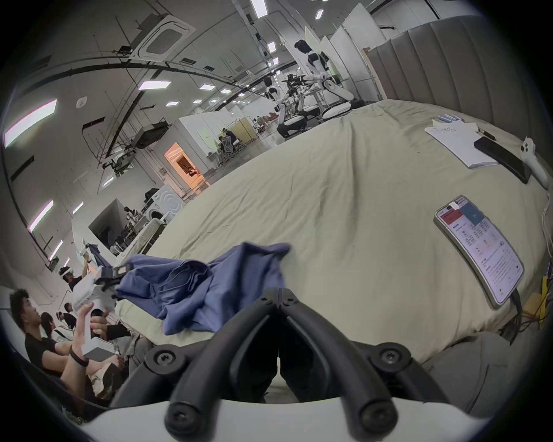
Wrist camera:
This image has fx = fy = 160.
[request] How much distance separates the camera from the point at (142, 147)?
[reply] 5099 millimetres
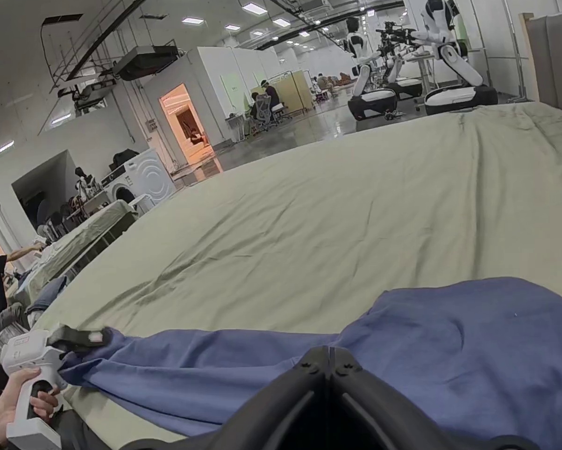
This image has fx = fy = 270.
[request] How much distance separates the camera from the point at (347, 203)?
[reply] 497 millimetres
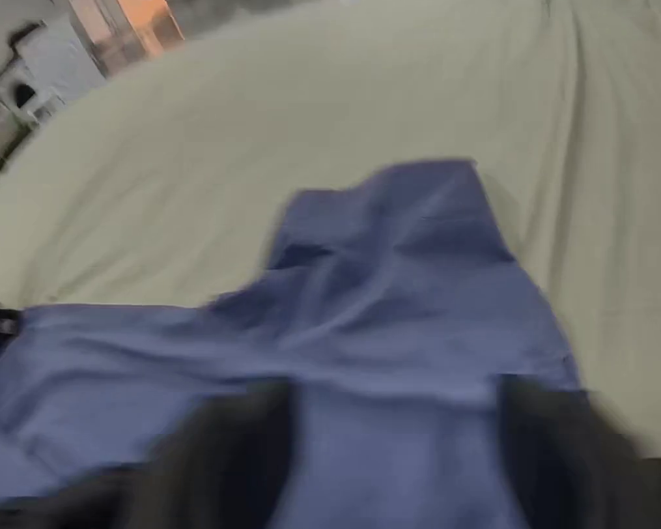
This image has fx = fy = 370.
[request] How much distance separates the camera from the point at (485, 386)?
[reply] 167 millimetres
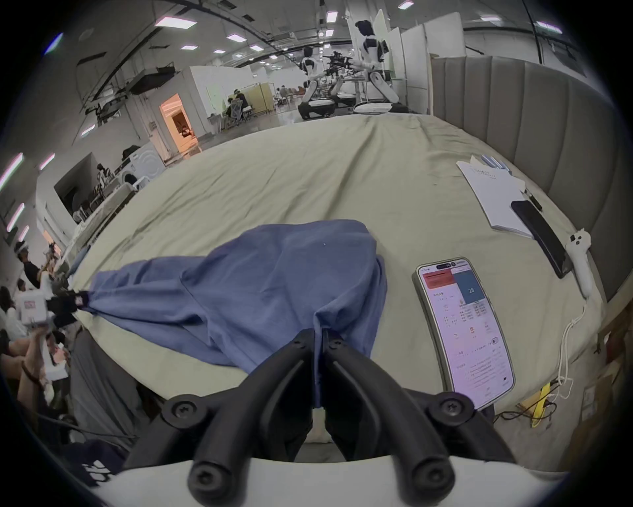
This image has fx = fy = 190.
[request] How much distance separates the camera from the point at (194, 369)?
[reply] 152 millimetres
